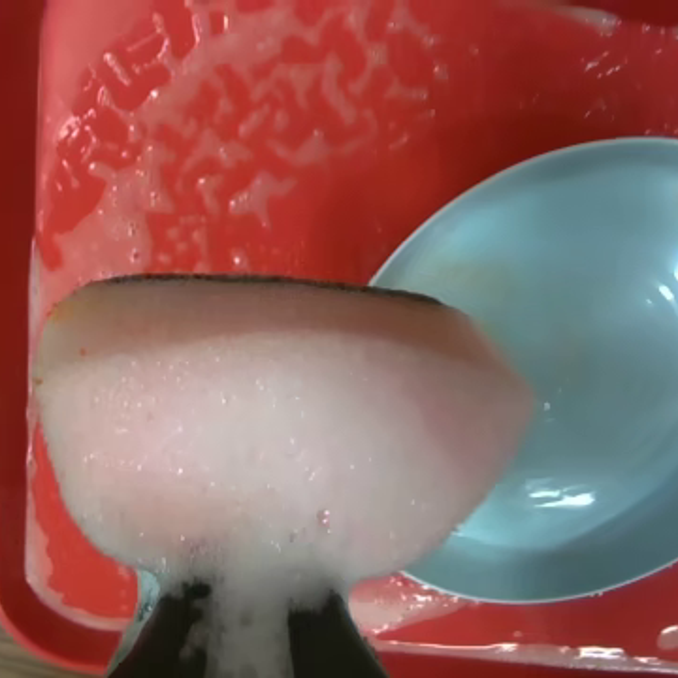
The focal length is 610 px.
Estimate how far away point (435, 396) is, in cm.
8.0
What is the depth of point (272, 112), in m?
0.192
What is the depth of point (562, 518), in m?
0.261
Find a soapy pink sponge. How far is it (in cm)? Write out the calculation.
Pixel: (274, 434)
Edge pixels: (273, 571), (289, 281)
Apparent size = √((289 - 273)² + (571 - 281)²) = 290 px
Real size ≈ 3.8 cm
Distance = focal length · real size / apparent size = 610 · 3.8 / 290 = 8.0 cm
